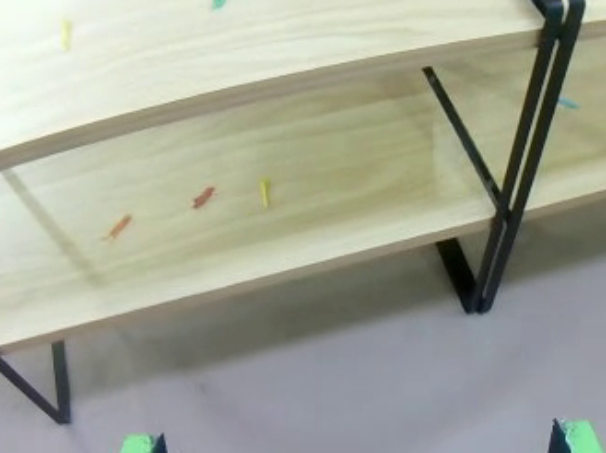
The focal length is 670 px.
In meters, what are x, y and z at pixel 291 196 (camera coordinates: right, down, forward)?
(-0.009, -0.023, 0.513)

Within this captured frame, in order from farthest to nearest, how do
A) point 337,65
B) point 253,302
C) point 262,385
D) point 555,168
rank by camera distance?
point 253,302 > point 262,385 > point 555,168 > point 337,65

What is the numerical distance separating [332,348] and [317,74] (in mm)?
334

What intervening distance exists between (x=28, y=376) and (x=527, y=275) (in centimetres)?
50.4

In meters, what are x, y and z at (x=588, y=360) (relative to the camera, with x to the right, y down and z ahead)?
(0.268, 0.124, 0.580)

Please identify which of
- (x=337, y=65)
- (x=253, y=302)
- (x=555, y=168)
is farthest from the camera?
(x=253, y=302)

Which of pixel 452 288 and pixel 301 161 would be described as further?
pixel 452 288

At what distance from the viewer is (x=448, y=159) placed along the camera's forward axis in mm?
524

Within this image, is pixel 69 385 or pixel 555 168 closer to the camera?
pixel 555 168

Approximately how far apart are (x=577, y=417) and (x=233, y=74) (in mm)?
434

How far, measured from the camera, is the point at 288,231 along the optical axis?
495 mm

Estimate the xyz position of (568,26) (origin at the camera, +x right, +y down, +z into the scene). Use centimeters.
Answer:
(14.3, -11.1, 33.6)

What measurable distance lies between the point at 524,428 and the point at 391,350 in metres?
0.141

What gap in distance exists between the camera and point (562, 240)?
0.653 metres

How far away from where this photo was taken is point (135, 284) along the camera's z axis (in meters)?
0.480

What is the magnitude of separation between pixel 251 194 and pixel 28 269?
0.186 meters

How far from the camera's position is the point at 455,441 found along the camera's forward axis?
0.551 m

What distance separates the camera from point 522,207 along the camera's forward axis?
0.469 meters

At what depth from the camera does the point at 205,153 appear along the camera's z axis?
546 mm

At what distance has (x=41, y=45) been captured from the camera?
36.5cm

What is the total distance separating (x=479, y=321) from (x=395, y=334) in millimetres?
82

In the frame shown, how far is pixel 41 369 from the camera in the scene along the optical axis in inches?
24.26
